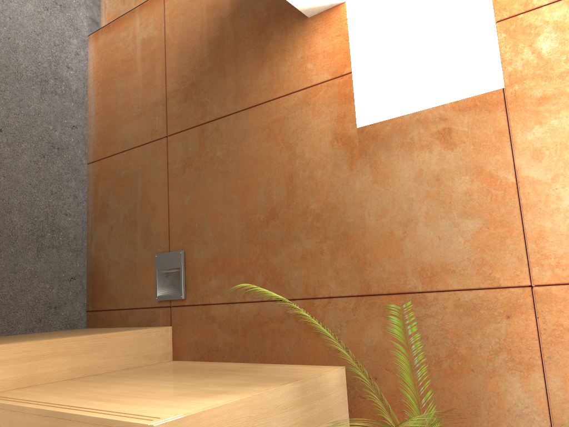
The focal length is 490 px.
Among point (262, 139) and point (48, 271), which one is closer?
point (262, 139)

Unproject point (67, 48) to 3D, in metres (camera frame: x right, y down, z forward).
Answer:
(-1.46, -1.11, 3.31)

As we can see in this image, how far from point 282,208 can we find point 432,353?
918 mm

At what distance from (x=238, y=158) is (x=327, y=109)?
55cm

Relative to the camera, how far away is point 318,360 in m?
2.13

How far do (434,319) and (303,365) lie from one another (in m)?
0.63

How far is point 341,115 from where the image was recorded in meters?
2.18

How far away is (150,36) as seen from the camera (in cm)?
304

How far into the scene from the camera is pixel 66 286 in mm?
3060

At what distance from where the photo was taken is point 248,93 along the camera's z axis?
2.52m

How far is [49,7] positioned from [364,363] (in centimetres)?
299

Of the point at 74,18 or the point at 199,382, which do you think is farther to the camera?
the point at 74,18

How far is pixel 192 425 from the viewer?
52.9 inches

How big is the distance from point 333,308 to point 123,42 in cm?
226

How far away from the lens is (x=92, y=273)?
124 inches

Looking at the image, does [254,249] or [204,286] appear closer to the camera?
[254,249]

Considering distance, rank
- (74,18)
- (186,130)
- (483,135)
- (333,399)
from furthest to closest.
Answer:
(74,18) > (186,130) > (333,399) > (483,135)

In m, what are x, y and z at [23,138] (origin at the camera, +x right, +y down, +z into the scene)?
(-1.58, -0.45, 2.98)

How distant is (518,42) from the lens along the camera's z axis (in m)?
1.78

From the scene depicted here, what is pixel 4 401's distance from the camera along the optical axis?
1722mm

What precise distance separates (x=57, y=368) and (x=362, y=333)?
51.9 inches

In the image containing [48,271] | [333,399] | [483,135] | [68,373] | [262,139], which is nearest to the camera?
[483,135]

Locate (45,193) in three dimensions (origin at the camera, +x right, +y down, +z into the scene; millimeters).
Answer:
(-1475, -122, 3038)
